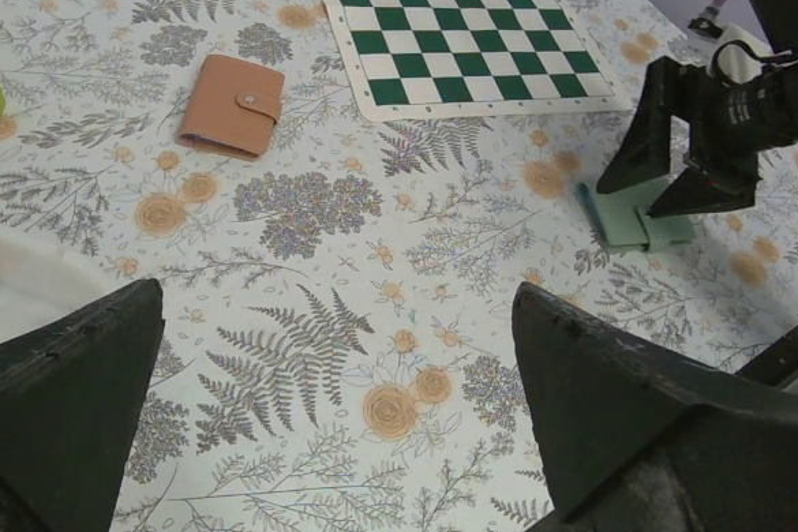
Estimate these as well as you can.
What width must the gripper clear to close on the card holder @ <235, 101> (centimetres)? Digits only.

7.9

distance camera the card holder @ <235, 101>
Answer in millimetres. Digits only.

533

